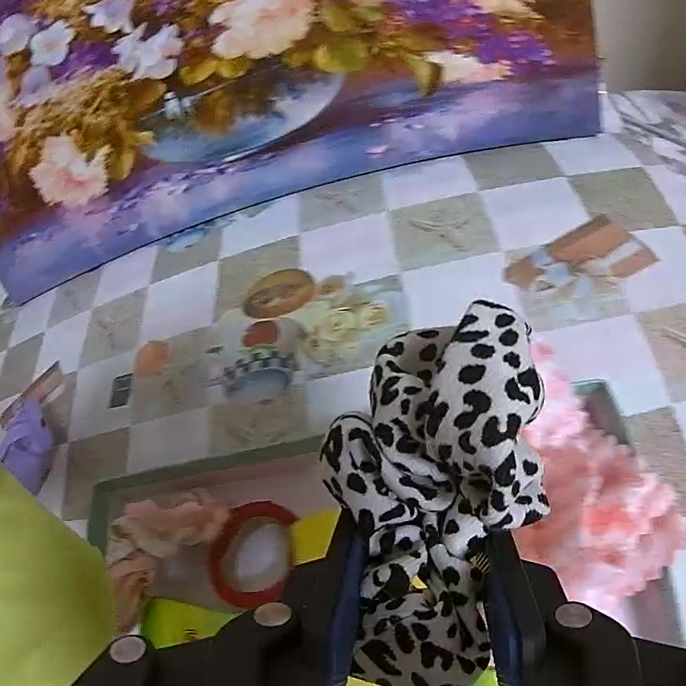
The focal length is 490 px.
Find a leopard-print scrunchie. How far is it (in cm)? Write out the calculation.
Pixel: (436, 471)
Endpoints: (345, 506), (544, 497)
Size in the image = √((544 - 345)² + (506 - 497)²) = 199 px
Physical size ≈ 4.4 cm
Depth = focal length · physical size / size in the image = 490 · 4.4 / 199 = 10.8 cm
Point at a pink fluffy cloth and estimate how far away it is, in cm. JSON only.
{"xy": [611, 531], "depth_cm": 16.7}
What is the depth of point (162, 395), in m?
0.293
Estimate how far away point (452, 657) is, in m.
0.100
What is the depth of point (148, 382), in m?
0.300
